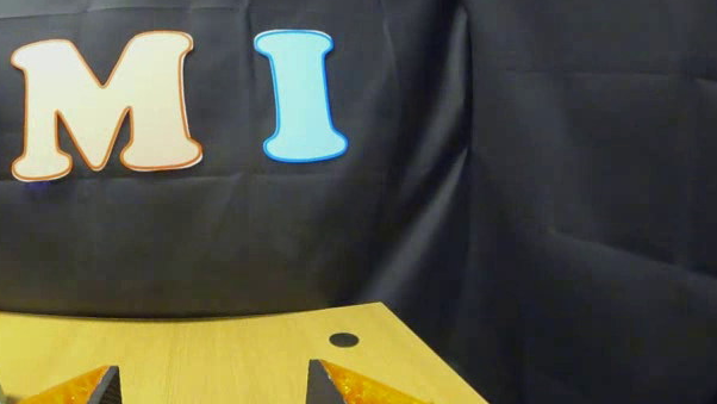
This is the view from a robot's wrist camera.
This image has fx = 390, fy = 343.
Prompt: What depth does the camera see point (236, 271) at?
Response: 0.712 m

Prompt: What's the distance to point (147, 97) from the camera position?
Response: 0.604 m

Prompt: What distance separates point (396, 91) from point (275, 147)?
Response: 0.329 m

